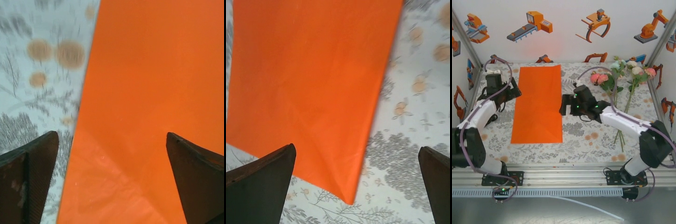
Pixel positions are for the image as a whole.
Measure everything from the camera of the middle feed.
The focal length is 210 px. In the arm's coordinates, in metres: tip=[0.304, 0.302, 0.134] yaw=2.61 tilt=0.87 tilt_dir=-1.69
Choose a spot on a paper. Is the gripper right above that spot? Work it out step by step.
Paper: at (310, 78)
Going straight down, the gripper lands at: (397, 131)
Error right in the image ≈ -0.127 m
Error up in the image ≈ 0.070 m
Image right, in the arm's axes = (cos(yaw), sin(yaw)) = (cos(2.61), sin(2.61)) = (-0.862, 0.507)
Image up, in the arm's axes = (-sin(yaw), cos(yaw)) = (-0.507, -0.862)
Move = error right × image right + error up × image up = -0.127 × (-0.862, 0.507) + 0.070 × (-0.507, -0.862) = (0.074, -0.125) m
Target = tip + move = (0.304, 0.302) + (0.074, -0.125) = (0.378, 0.177) m
Length of the move = √(0.074² + (-0.125)²) = 0.145 m
Lined up (within 0.02 m)? 0.145 ≥ 0.02, so no
